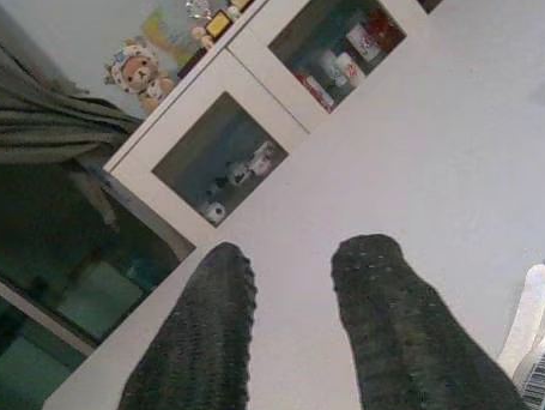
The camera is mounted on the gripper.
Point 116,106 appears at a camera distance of 52 inches.
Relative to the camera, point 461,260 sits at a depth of 11 inches.
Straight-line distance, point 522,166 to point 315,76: 33 inches.
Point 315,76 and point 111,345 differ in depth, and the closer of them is point 111,345.
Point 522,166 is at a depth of 11 inches.
